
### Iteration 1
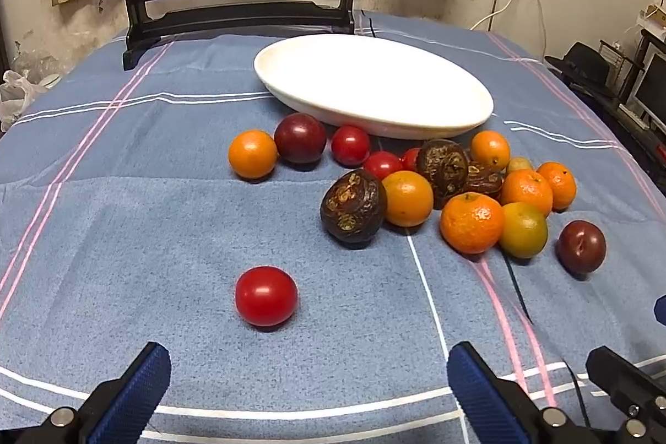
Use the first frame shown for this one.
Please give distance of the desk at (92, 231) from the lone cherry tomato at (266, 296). 14.6 centimeters

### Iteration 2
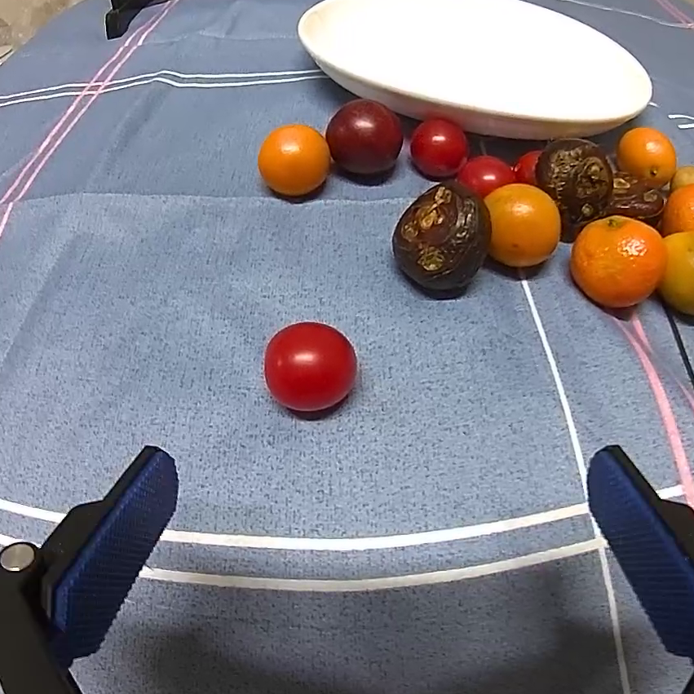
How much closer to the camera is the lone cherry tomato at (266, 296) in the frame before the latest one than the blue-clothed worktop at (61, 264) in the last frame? 5.2 centimeters
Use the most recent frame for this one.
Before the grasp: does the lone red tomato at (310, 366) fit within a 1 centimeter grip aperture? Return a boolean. false
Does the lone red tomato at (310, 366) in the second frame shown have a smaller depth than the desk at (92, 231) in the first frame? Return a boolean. true
